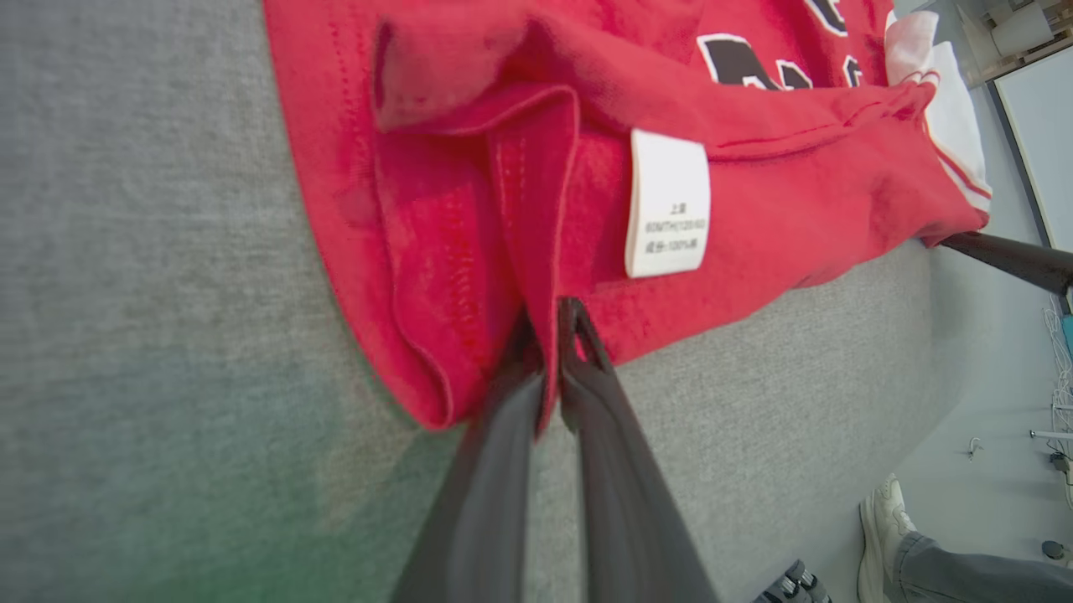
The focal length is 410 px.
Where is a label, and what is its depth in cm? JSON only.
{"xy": [672, 187], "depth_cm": 9.4}
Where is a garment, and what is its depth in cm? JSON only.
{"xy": [467, 105], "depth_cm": 8.1}
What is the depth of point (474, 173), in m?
0.090
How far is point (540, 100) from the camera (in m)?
0.078
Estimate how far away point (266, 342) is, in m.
0.072
